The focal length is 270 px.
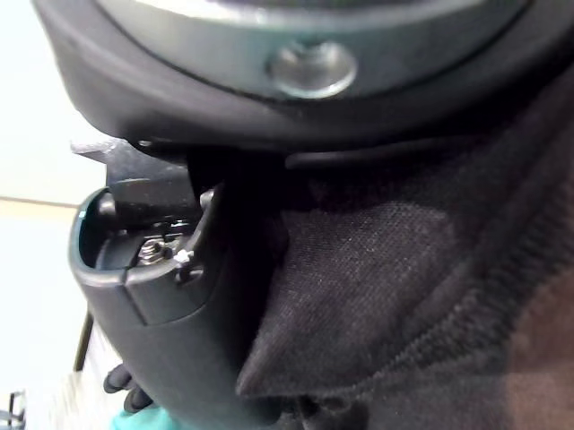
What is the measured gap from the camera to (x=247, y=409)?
0.075 m

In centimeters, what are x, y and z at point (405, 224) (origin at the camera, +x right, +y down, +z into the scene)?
(2.6, 0.1, 6.2)

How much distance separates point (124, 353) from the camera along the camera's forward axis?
6.7 centimetres

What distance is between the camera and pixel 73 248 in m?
0.063

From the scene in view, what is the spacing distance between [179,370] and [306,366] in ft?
0.102

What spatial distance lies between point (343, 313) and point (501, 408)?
4.3cm

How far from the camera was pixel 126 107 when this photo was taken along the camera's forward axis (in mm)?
56

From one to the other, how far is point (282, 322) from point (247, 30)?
58 mm

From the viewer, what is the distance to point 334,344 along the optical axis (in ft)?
0.211

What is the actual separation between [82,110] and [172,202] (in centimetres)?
2.9

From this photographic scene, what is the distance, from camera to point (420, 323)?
0.202 ft

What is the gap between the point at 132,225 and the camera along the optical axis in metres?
0.067

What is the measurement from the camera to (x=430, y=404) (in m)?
0.069

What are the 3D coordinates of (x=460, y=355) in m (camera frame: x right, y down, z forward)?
(0.039, 0.032, 0.063)

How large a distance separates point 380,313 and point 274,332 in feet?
0.081

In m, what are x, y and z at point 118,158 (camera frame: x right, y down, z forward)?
(-0.042, -0.014, 0.065)

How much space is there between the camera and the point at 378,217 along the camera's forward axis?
64 mm

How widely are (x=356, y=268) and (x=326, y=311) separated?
1.2 centimetres
